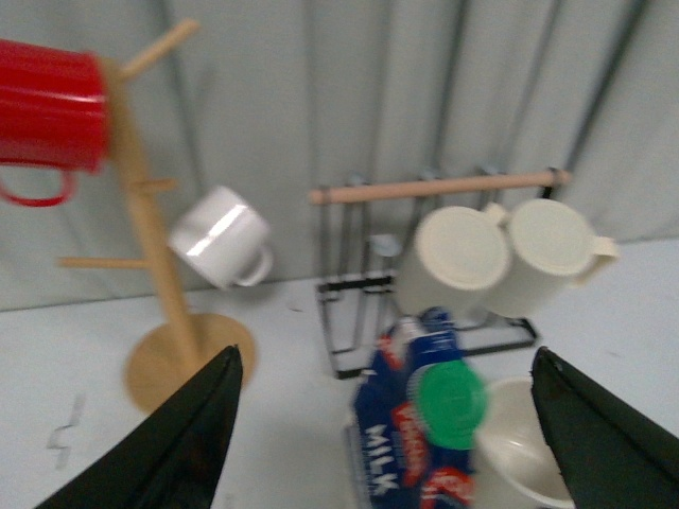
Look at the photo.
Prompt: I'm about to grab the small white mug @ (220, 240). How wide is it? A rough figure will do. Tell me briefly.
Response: 9 centimeters wide.

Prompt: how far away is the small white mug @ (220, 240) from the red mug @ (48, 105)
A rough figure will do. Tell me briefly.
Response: About 15 centimeters, straight-line.

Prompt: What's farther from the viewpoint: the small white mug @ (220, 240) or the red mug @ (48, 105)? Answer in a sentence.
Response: The small white mug is deeper.

